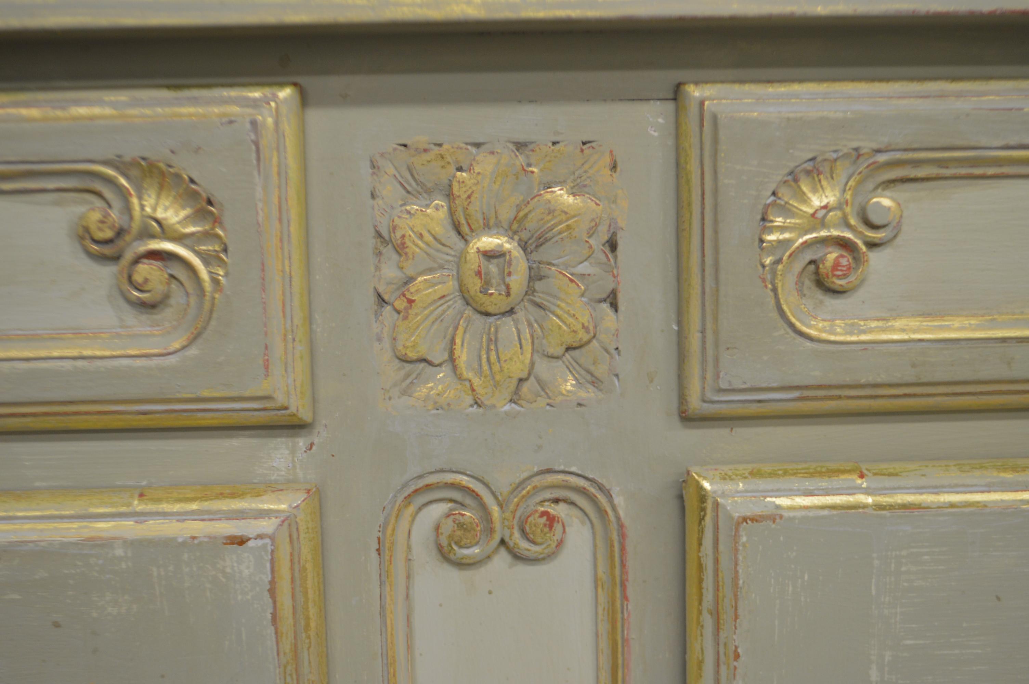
1. please estimate depth for the carved shell motif near (806,204)
The carved shell motif near (806,204) appears at a camera distance of 31.5 centimeters.
2. The spot at pixel (619,417) and the carved shell motif near (806,204): distance?
Straight-line distance, the spot at pixel (619,417) to the carved shell motif near (806,204): 11.3 centimeters.
3. Determine whether the spot at pixel (129,351) is located at a distance greater than 20 centimeters from the camera.
yes
4. From the camera, how far is the spot at pixel (619,417)?
From where the picture was taken, the spot at pixel (619,417) is about 32.8 centimeters away.
5. Could you estimate how far the spot at pixel (332,108) is from the camera?
The photo places the spot at pixel (332,108) at a depth of 31.4 centimeters.
